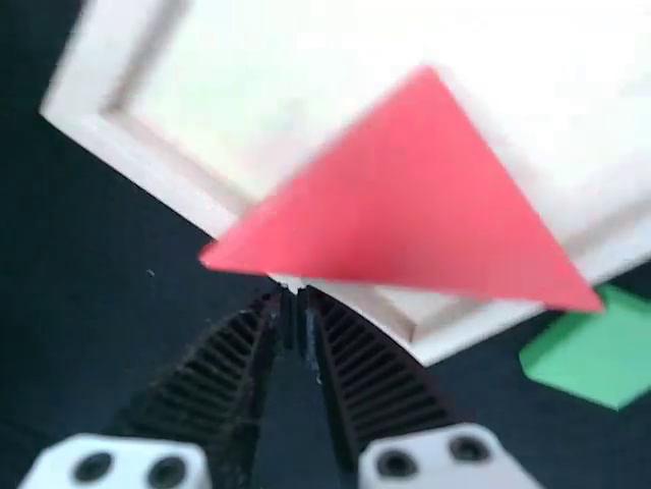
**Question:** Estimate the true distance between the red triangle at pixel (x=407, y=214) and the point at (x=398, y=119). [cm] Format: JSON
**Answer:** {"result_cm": 2.5}

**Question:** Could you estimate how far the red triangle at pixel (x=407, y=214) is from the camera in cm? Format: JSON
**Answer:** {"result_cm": 11.7}

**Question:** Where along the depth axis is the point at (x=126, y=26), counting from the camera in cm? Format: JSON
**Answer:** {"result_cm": 9.5}

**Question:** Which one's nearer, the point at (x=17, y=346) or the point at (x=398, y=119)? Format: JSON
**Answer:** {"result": "point at (x=398, y=119)"}

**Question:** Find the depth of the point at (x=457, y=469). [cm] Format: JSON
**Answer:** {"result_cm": 7.3}

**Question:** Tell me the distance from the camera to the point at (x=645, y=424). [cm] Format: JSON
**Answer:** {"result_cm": 18.2}

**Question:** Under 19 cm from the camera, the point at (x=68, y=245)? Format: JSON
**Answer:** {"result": true}

